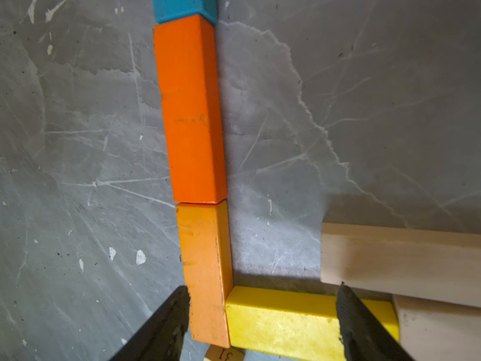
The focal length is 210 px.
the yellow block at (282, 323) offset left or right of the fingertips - Right 1.3 cm.
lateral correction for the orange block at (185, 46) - Left.
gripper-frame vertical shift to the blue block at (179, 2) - Up 11.3 cm.
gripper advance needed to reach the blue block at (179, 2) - 6.8 cm.
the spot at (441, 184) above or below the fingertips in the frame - Above.
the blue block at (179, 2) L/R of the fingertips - Left.
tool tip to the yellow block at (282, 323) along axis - 1.0 cm.
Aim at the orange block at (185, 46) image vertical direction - Up.
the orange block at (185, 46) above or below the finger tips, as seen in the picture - Above.
